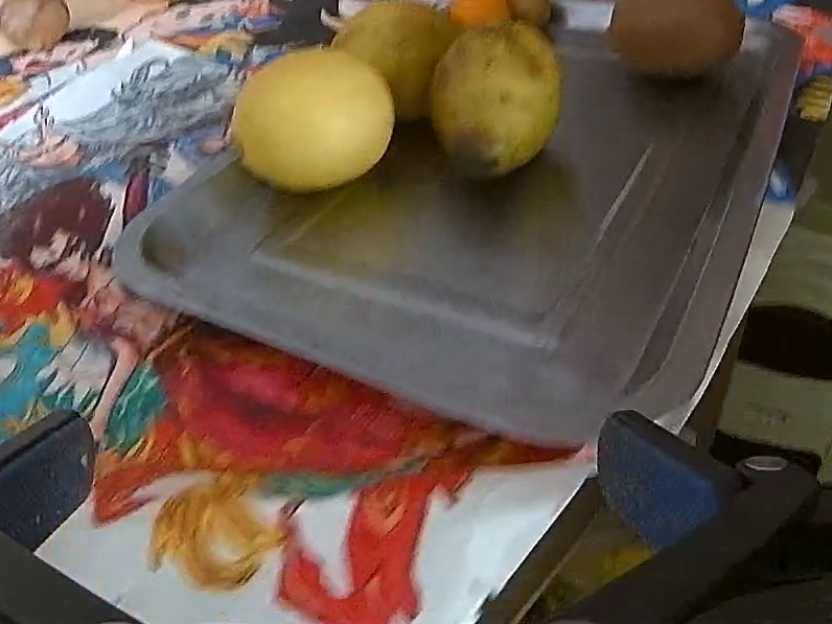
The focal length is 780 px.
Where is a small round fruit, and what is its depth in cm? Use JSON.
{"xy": [316, 115], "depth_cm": 27.7}
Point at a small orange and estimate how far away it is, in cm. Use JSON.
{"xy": [490, 1], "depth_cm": 39.0}
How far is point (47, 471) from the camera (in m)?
0.103
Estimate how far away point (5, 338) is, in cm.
24.6
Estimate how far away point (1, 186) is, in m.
0.334
